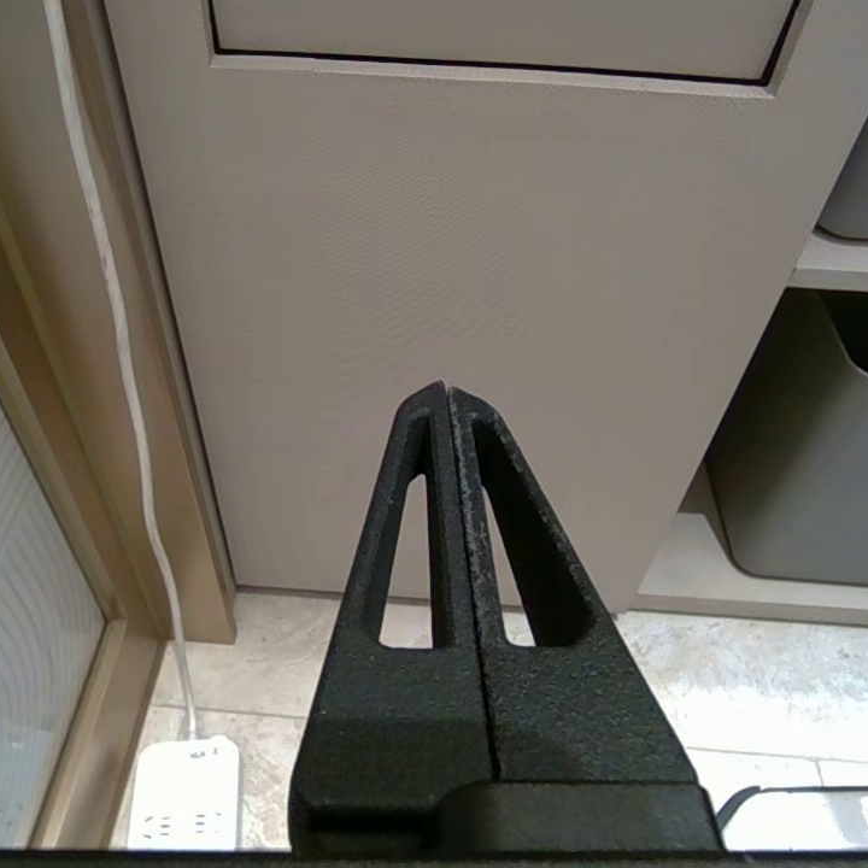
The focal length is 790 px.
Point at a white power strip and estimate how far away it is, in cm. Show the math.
Location: (188, 769)
Edge pixels: (133, 793), (239, 793)
Span in the image = 239 - 133 = 106 px
Real span ≈ 9.6 cm
Depth = focal length * real span / span in the image = 790 * 9.6 / 106 = 71.5 cm
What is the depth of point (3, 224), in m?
0.459
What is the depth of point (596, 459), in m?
0.654
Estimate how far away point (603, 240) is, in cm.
49.4
